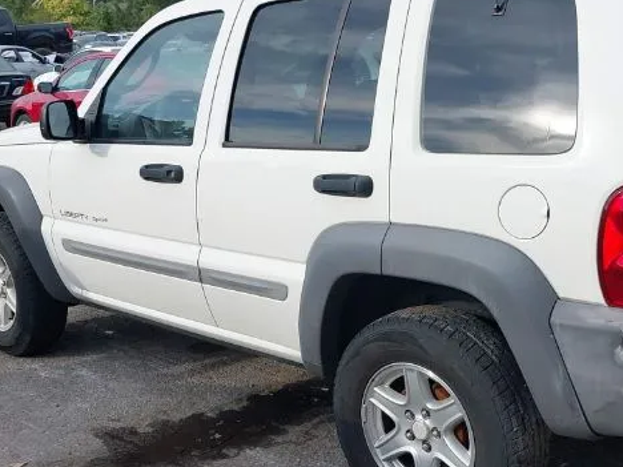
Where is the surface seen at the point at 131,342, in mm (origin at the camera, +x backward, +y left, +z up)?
(-5525, 1048, -637)

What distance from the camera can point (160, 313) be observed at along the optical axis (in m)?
4.37

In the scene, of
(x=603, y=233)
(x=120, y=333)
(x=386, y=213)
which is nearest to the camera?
(x=603, y=233)

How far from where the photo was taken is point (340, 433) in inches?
136

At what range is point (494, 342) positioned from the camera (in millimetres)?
2988

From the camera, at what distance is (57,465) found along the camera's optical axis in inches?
156

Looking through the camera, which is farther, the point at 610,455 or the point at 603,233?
the point at 610,455

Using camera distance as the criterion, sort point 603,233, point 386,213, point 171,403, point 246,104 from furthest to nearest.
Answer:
point 171,403, point 246,104, point 386,213, point 603,233

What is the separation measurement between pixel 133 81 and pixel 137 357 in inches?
64.8

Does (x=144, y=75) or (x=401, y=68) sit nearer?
(x=401, y=68)

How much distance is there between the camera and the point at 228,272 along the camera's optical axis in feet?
12.6

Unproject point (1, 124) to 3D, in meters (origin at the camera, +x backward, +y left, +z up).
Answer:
(-16.95, 5.48, 1.94)

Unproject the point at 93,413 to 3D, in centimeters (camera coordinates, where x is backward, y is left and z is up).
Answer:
(-451, 103, -85)

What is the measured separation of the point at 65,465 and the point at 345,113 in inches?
74.7

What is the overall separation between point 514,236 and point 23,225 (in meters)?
2.91

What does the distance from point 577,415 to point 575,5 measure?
1254mm

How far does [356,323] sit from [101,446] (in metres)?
1.34

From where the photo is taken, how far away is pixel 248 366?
5.04m

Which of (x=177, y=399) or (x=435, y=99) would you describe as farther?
(x=177, y=399)

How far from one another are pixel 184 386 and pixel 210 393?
0.59 ft

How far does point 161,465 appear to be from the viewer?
155 inches

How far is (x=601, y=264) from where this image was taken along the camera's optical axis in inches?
107

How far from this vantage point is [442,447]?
3178mm
